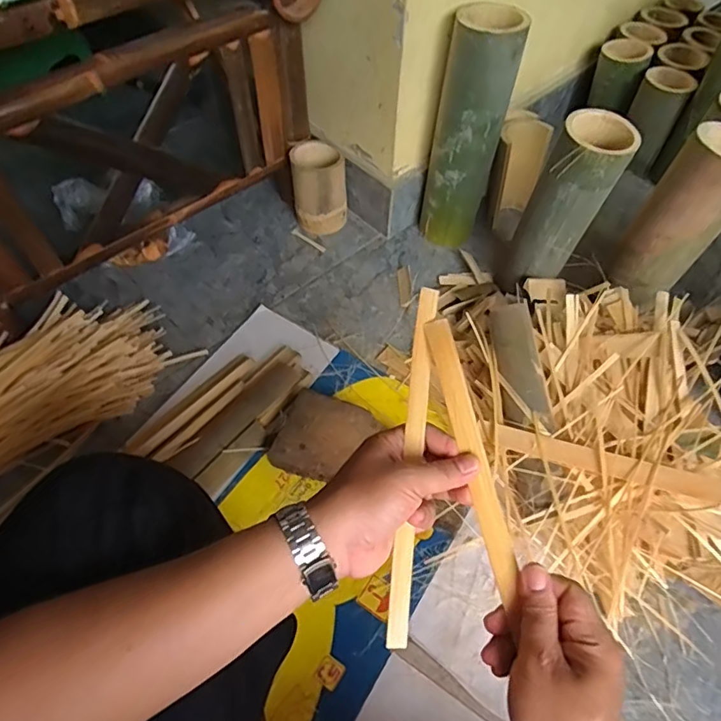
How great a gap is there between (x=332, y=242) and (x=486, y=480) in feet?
1.889

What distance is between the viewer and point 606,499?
0.555 m

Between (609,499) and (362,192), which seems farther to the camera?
(362,192)

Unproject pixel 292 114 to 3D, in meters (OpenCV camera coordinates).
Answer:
(-0.104, -0.373, 0.777)

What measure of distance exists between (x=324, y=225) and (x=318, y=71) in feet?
0.741

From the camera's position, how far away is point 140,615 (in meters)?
0.303

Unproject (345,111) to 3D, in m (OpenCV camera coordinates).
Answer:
(-0.023, -0.383, 0.787)

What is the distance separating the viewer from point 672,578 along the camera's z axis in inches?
22.23

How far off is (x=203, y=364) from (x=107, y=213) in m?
0.238

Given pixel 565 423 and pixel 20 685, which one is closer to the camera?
pixel 20 685

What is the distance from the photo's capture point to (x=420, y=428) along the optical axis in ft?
1.318

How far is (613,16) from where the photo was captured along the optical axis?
1002 mm

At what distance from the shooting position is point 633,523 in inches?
21.29

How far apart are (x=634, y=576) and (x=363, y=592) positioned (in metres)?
0.293

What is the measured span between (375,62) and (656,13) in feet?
2.416

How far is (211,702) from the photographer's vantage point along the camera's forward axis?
360 millimetres

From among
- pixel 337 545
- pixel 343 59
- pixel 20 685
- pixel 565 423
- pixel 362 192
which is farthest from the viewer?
pixel 362 192

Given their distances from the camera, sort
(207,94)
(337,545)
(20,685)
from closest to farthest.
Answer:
(20,685)
(337,545)
(207,94)

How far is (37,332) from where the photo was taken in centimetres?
66.3

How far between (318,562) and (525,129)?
748 mm

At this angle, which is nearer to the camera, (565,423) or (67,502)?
(67,502)

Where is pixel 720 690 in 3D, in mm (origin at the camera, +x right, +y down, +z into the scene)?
(361, 331, 512)

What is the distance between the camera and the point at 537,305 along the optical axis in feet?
2.306
